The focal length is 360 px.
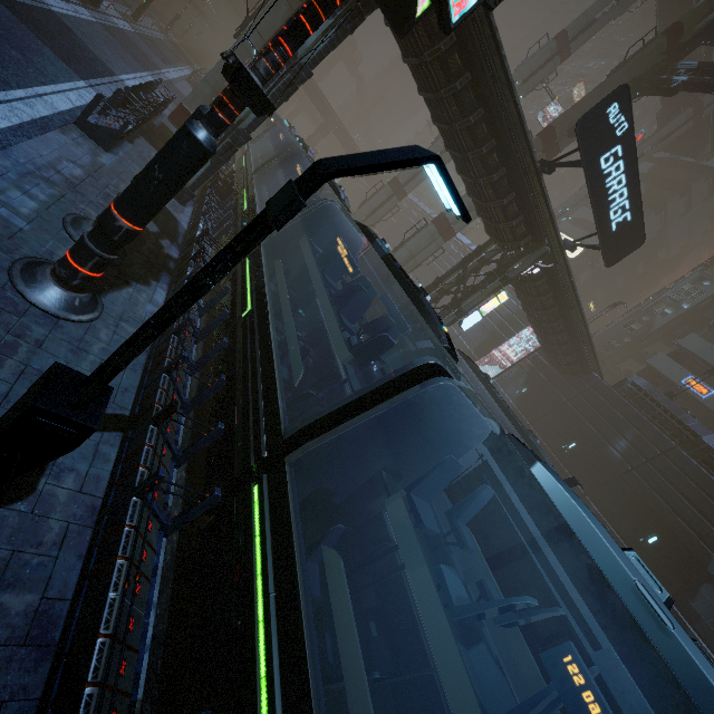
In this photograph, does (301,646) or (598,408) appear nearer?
(301,646)

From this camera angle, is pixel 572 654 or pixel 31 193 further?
pixel 31 193

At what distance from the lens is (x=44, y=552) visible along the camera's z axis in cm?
409

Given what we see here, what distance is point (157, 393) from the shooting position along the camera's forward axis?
5.94m

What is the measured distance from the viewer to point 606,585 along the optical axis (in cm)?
2030

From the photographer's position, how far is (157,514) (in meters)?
4.89

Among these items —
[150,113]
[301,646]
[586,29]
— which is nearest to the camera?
[301,646]

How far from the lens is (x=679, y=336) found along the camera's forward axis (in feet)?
118

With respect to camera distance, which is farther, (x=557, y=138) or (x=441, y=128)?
(x=557, y=138)

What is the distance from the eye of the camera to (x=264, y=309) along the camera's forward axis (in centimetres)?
866

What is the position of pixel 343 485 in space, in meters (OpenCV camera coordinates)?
(-0.23, 2.15, 5.95)

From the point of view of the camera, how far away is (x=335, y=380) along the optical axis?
29.4ft

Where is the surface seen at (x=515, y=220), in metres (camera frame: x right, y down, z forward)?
(7.65, -6.57, 17.17)

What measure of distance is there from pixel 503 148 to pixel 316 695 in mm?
17823

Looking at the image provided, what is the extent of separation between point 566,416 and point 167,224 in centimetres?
2756

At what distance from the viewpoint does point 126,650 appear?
3.74 m

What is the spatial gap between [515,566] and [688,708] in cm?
408

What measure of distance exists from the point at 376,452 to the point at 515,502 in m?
6.67

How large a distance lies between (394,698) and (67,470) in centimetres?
560

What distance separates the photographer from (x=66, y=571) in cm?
414

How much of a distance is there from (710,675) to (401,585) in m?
3.95

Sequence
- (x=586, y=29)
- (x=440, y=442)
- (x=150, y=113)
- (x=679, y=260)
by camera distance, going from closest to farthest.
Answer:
(x=440, y=442) < (x=150, y=113) < (x=586, y=29) < (x=679, y=260)

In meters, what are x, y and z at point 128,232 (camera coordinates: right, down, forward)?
(-3.83, -2.09, 6.00)
